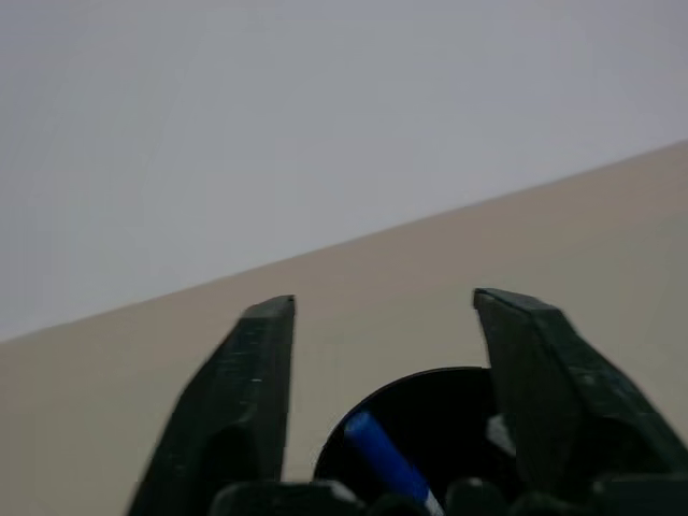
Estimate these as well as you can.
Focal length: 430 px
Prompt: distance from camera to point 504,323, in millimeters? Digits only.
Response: 88

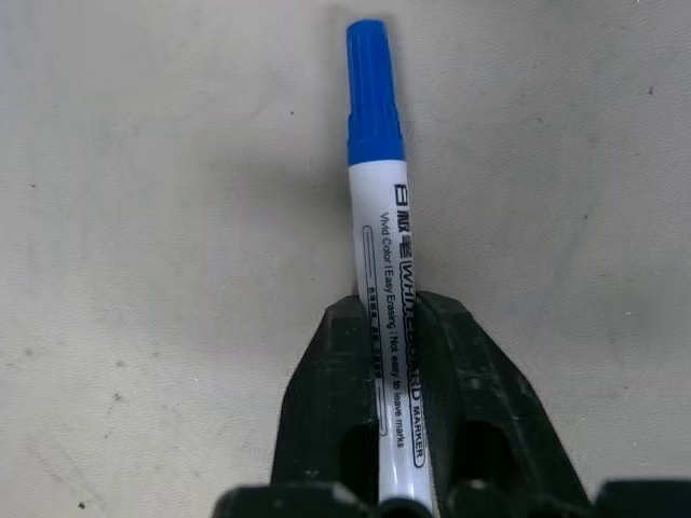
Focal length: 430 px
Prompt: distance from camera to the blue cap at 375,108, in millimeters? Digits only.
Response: 98

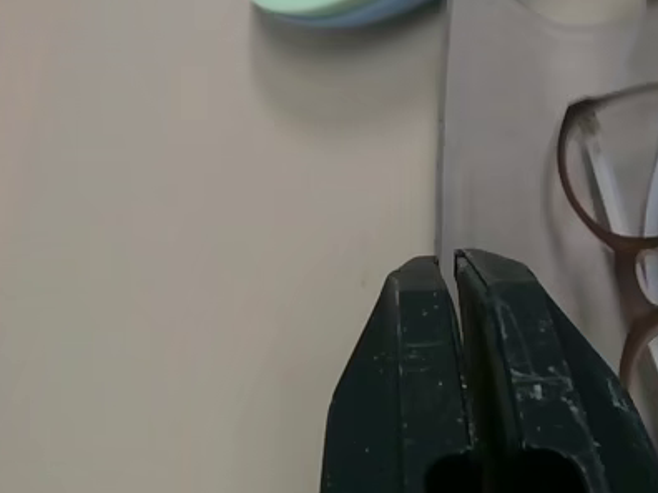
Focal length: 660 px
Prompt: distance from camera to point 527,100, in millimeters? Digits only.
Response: 156

